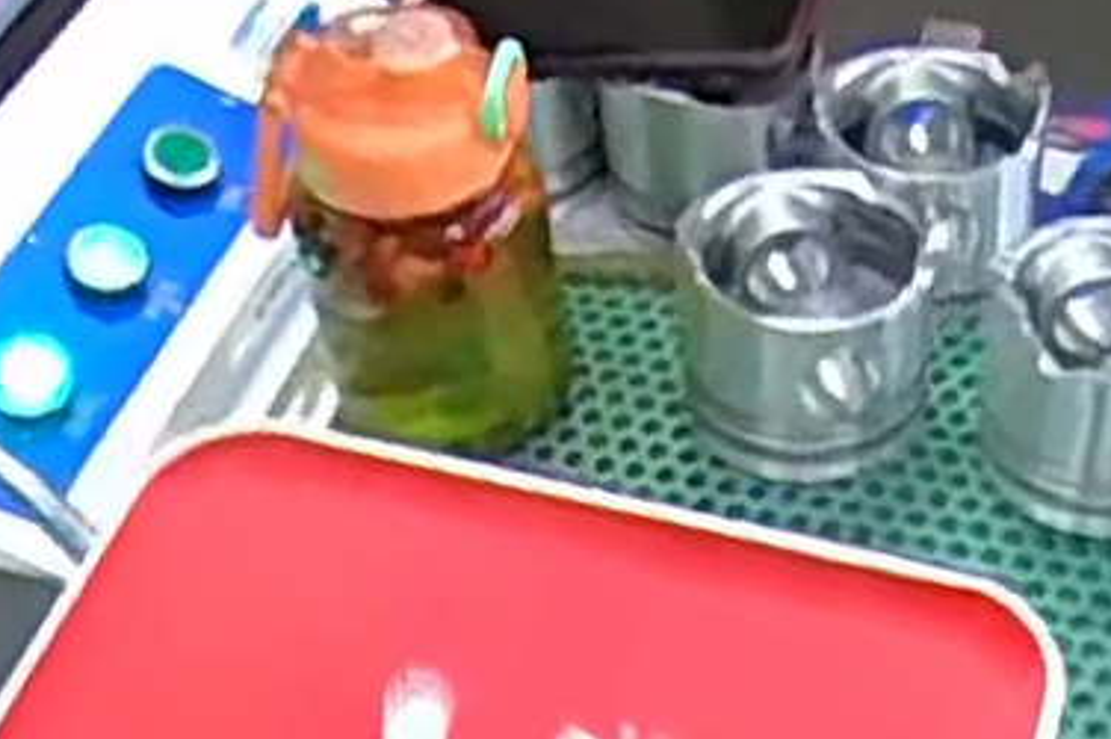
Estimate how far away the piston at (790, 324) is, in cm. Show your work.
Opposite edges: (806, 168), (806, 482)
Actual span ≈ 11.8 cm
Span in pixels = 482 − 168 = 314 px
Focal length ≈ 2130 px
Depth = focal length × actual span ÷ span in pixels = 2130 × 11.8 ÷ 314 = 80.0 cm
